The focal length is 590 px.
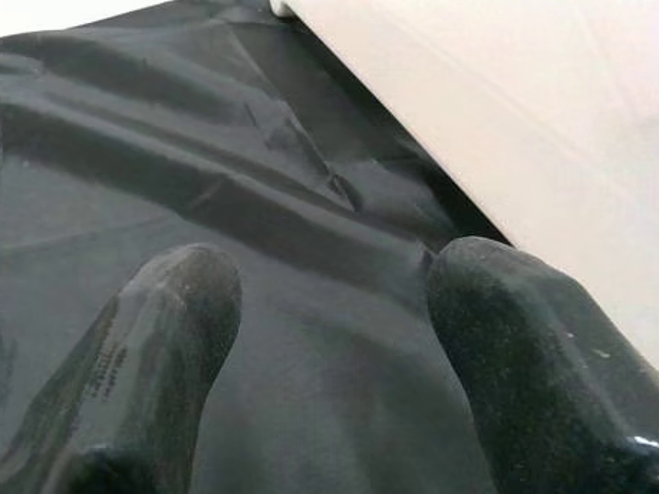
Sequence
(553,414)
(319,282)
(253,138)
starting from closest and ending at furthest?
(553,414)
(319,282)
(253,138)

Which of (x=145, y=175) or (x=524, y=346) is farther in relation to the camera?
(x=145, y=175)

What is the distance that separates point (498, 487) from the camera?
3.12 inches

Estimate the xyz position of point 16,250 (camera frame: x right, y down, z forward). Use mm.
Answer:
(-145, 2, 259)

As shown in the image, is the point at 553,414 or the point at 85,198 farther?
the point at 85,198

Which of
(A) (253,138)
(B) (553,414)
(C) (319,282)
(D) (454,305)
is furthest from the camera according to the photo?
(A) (253,138)

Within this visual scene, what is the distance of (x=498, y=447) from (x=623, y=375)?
2.1cm

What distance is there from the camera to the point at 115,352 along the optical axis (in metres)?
0.06

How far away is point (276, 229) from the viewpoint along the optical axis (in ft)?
0.92

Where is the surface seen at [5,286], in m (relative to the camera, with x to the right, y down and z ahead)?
(-0.141, 0.017, 0.242)

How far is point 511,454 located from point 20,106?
372mm

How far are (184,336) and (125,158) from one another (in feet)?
0.91

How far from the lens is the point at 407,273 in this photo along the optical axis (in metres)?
0.26

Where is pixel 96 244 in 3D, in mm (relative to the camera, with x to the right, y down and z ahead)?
(-110, -1, 267)

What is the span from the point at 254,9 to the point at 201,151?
0.18 metres

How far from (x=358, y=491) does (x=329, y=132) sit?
0.23m

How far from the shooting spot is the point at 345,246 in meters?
0.27

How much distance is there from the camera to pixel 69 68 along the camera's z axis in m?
0.39

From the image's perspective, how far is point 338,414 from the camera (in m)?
0.20

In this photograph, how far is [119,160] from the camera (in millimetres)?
323

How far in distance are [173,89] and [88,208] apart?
5.35 inches

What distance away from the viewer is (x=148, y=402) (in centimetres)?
6.0
